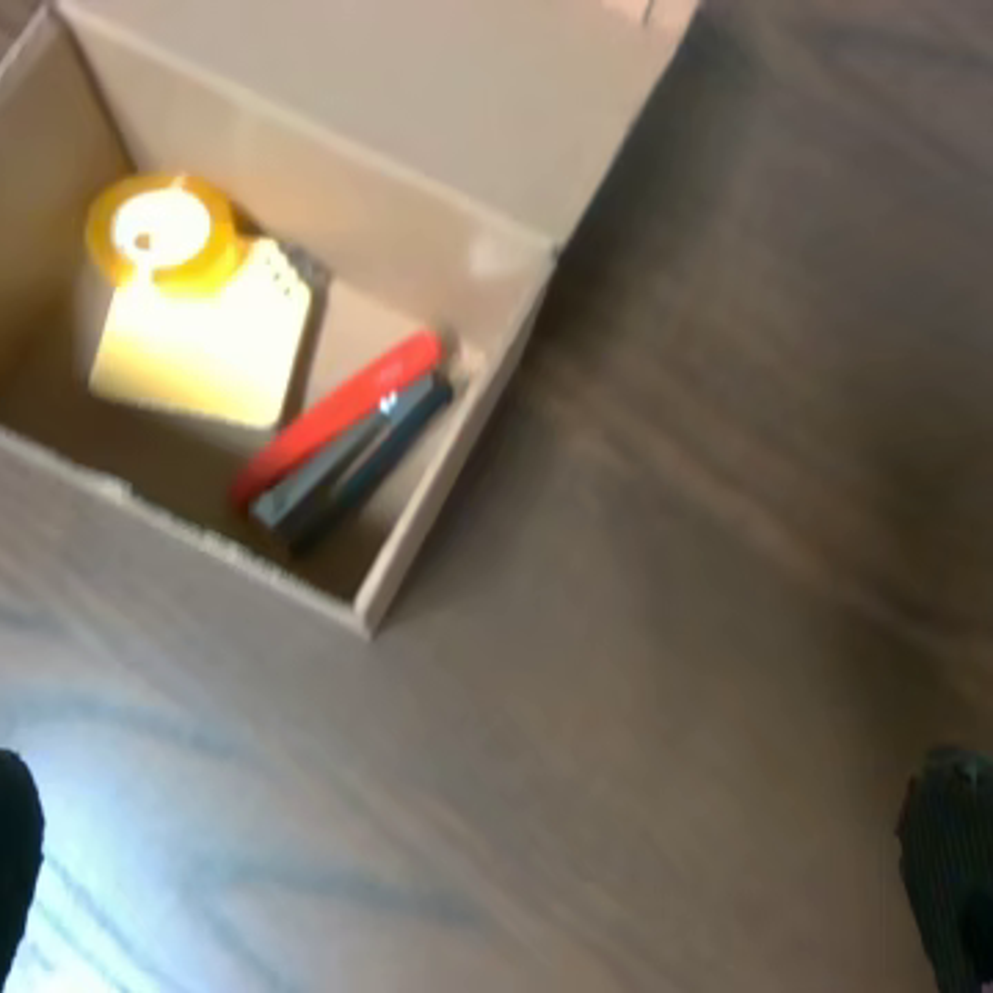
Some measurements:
> Along the camera axes (x right, y down, z forward), how far is the lid from the camera in each direction? Give signed values in mm.
8, -139, 305
> Write the position of the yellow tape roll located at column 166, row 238 relative to the camera as x, y, z, in mm, using the axes x right, y down, z forward.
-118, -102, 358
